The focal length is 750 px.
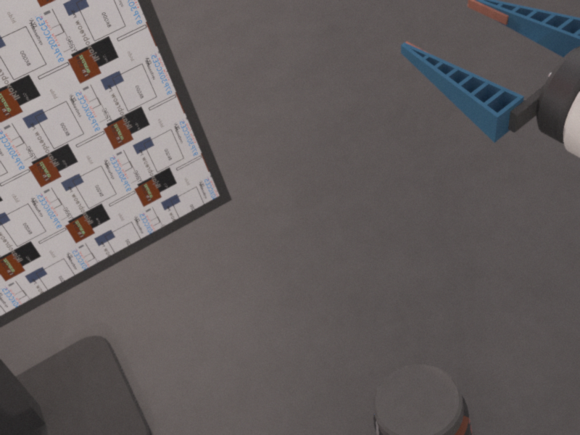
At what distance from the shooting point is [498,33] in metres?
1.00

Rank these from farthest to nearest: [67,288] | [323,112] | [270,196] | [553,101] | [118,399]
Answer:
[323,112]
[270,196]
[118,399]
[67,288]
[553,101]

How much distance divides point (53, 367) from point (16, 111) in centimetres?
32.2

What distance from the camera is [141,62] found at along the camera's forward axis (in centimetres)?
55.2

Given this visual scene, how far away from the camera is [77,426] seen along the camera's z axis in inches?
27.24

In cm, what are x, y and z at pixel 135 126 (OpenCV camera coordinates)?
(-11.8, -7.0, 57.7)

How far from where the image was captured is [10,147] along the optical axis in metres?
0.54

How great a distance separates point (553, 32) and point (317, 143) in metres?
0.41

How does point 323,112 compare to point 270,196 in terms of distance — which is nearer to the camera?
point 270,196

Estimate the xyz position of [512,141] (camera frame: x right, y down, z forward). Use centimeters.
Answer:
(24.8, -8.5, 84.2)

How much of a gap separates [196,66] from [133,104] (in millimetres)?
597

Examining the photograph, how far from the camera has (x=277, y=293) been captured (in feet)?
2.50

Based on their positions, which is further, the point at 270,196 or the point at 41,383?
the point at 270,196

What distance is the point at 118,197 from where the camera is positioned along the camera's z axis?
1.976 ft

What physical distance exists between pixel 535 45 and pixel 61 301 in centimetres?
66.0

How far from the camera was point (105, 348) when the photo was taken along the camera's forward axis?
2.474 ft

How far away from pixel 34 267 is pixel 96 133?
123mm

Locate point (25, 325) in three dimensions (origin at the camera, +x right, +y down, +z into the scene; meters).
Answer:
(-0.289, 0.118, 0.822)

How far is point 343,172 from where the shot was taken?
2.876 ft

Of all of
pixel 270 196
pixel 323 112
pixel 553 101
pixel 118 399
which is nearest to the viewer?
pixel 553 101

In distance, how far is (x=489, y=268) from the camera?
0.72 m

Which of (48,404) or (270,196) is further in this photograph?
(270,196)

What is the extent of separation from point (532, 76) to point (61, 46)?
0.61 m
